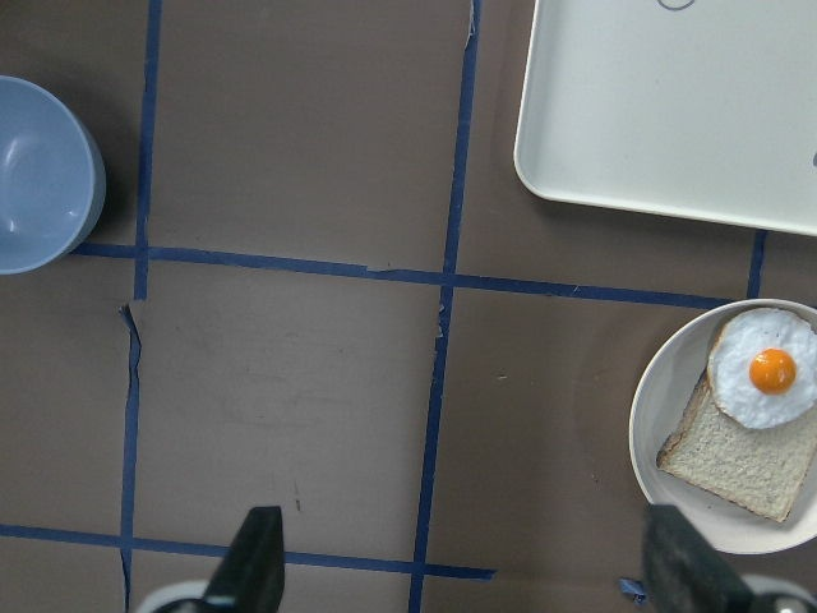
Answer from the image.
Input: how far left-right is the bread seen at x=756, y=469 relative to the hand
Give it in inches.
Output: Right 10.0 in.
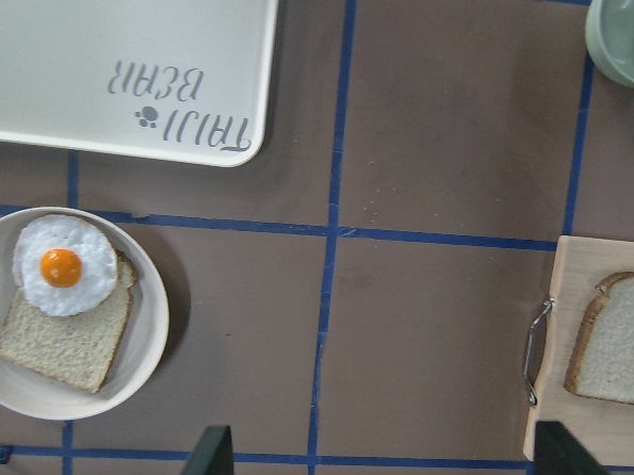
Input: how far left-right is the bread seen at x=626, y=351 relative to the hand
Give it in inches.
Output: Right 10.6 in.
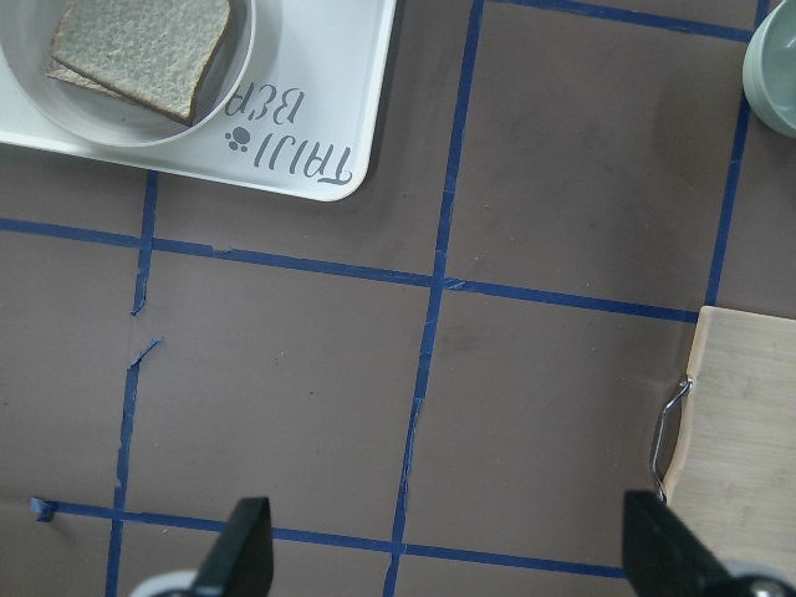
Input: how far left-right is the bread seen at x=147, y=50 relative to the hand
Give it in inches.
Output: Left 7.9 in.
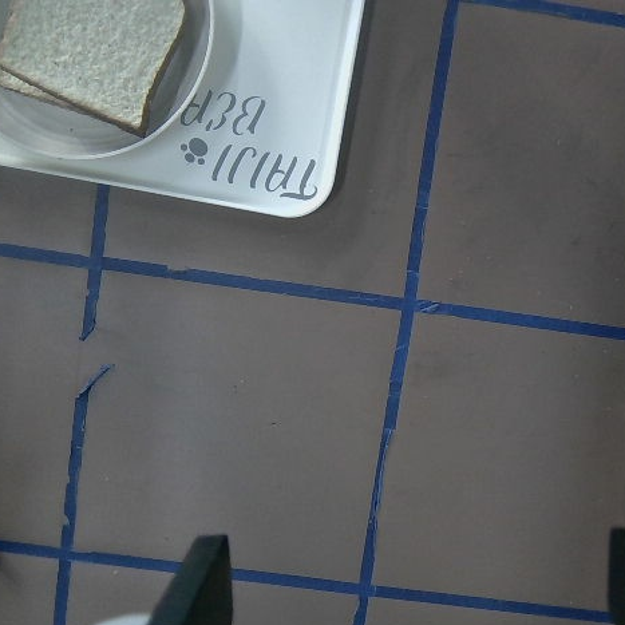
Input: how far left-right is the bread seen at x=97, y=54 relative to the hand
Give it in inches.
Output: Left 7.9 in.
